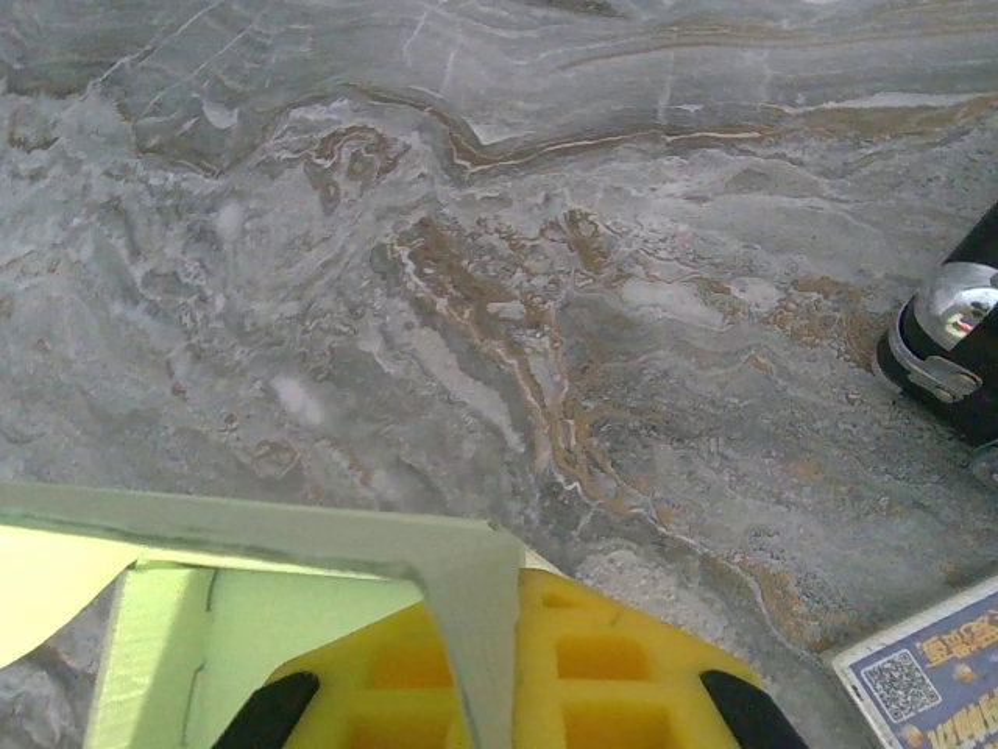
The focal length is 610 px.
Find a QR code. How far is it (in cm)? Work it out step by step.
Location: (898, 682)
Edges: (880, 700), (924, 671)
Size in pixels = √((924 − 880)² + (700 − 671)²) = 53 px
Real size ≈ 1.4 cm
Distance from the camera = focal length × real size / size in pixels = 610 × 1.4 / 53 = 16.1 cm
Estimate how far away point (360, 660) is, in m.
0.067
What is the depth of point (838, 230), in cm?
22.0
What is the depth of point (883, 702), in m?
0.160
